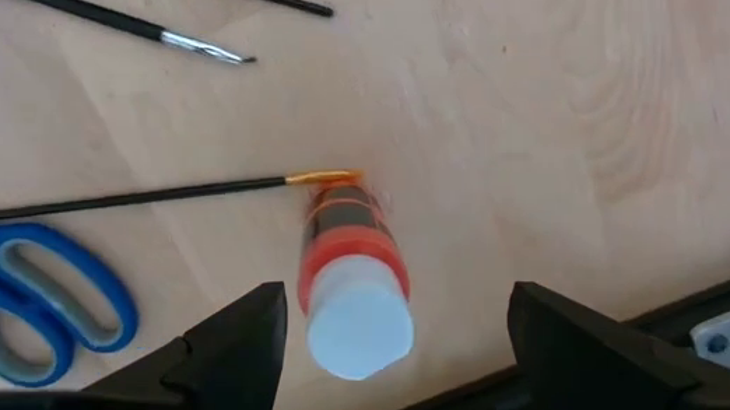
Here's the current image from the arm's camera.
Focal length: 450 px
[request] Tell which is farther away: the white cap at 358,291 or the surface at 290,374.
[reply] the surface at 290,374
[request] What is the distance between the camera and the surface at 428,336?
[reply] 0.236 metres
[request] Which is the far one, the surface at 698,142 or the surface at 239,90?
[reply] the surface at 698,142
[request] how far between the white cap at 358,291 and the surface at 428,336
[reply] 0.141 metres
